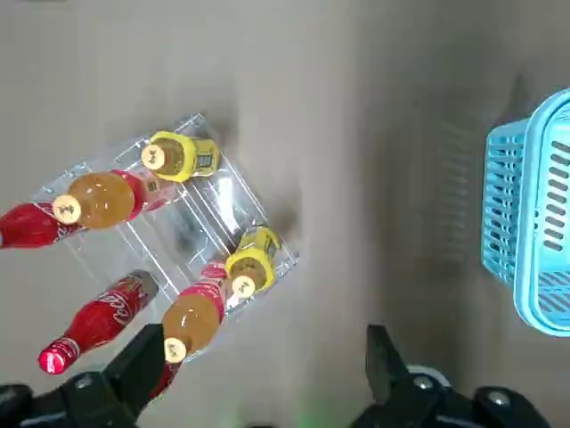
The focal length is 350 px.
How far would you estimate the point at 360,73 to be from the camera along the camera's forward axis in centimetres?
57.7

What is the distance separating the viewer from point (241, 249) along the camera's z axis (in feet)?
1.596

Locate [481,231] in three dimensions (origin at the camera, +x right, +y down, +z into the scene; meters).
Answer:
(0.351, 0.022, 0.619)

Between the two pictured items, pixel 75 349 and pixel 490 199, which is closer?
pixel 75 349

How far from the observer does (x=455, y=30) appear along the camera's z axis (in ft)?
1.835

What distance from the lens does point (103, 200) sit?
0.368 meters

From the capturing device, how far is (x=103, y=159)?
0.612 meters

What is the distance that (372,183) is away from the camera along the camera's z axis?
1.999ft

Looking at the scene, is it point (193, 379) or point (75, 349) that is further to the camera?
point (193, 379)

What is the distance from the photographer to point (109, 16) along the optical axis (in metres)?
0.573

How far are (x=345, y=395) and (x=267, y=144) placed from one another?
514 millimetres

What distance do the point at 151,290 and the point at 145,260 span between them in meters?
0.188

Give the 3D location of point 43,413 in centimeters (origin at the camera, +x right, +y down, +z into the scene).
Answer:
(-6.6, 5.3, 9.3)

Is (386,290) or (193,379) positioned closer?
(386,290)

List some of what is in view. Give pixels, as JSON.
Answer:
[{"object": "clear acrylic tray", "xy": [207, 207]}]

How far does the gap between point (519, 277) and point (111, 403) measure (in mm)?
539

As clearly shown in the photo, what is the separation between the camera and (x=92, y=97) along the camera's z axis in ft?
1.962

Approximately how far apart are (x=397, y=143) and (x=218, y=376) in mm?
563
